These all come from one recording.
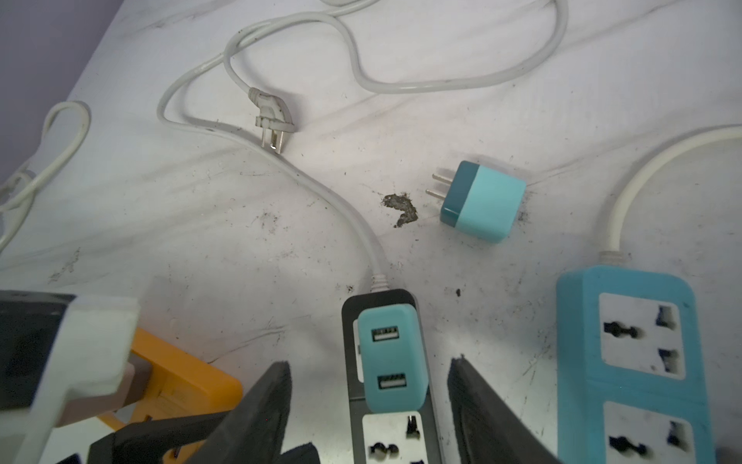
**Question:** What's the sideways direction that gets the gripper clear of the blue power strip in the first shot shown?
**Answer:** left

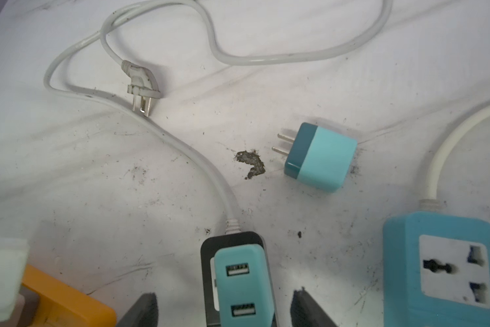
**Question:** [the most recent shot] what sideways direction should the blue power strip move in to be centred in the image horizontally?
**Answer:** left

